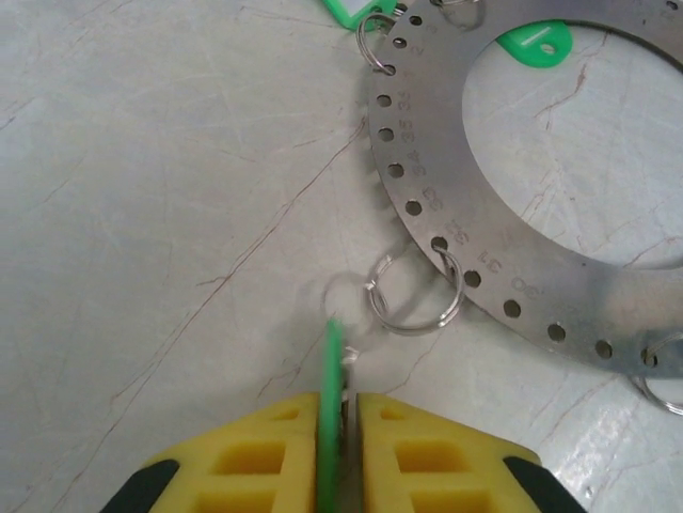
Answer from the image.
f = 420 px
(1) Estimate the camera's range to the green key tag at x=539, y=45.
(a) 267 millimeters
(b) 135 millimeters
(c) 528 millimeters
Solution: (b) 135 millimeters
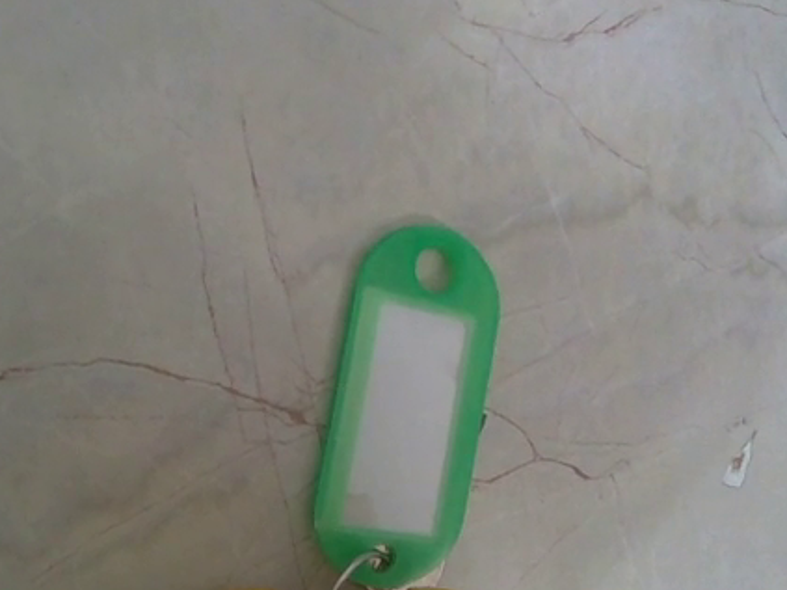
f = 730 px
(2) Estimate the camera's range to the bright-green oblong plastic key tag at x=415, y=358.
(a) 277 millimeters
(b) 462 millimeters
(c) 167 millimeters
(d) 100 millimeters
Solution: (d) 100 millimeters
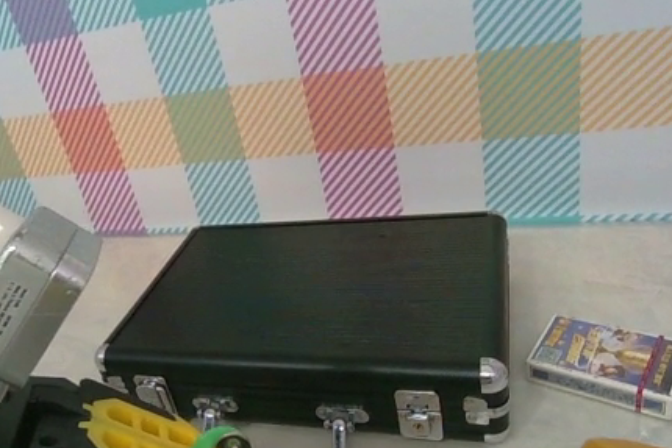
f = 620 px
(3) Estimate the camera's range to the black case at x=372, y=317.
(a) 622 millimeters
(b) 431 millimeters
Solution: (b) 431 millimeters
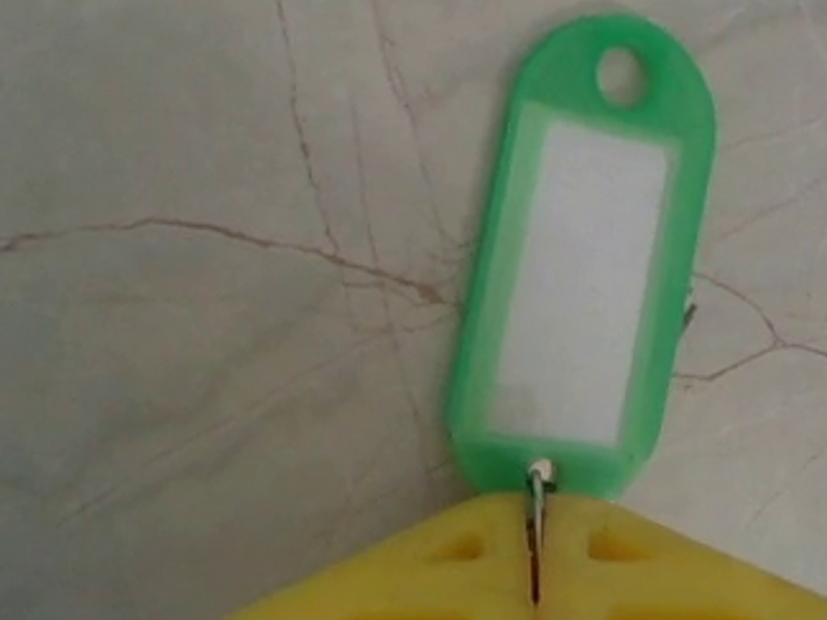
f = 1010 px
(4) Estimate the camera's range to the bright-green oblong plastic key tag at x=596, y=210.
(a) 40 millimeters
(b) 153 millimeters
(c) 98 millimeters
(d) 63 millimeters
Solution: (c) 98 millimeters
